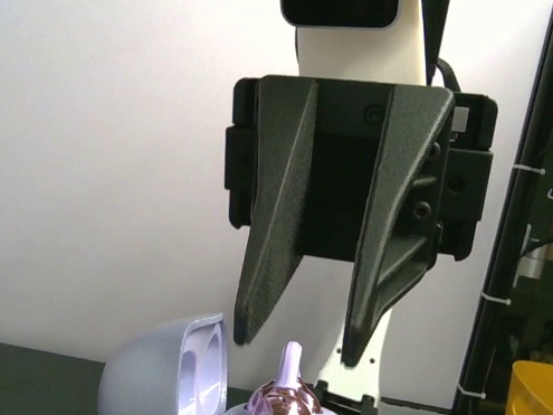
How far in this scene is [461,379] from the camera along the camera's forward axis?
30.95 inches

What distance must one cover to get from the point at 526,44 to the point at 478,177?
2.194 feet

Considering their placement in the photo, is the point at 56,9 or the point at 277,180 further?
the point at 56,9

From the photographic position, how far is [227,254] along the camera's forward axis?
0.781 meters

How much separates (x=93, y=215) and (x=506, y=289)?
0.666 metres

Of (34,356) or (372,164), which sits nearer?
(372,164)

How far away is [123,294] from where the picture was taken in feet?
2.611

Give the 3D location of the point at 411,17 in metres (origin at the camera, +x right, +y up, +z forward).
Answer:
(0.047, 0.066, 0.170)

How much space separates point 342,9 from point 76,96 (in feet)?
2.282

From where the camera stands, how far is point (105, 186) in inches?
30.75

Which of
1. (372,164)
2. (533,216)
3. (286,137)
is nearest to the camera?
(286,137)

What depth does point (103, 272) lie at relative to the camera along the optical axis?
794 millimetres

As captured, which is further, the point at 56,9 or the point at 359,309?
the point at 56,9

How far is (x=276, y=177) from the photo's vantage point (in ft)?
0.478

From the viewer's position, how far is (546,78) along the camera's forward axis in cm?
71.1

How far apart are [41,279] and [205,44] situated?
1.525 feet

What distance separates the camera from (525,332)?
0.802 meters

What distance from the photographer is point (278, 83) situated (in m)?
0.171

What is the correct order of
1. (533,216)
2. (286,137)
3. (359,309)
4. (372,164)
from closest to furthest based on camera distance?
1. (359,309)
2. (286,137)
3. (372,164)
4. (533,216)

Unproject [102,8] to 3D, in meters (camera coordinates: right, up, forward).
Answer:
(-0.267, 0.304, 0.753)

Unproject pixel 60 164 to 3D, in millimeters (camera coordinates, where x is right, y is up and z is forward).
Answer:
(-346, 68, 782)

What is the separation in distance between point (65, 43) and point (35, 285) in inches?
15.52

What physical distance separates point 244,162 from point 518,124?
674 millimetres
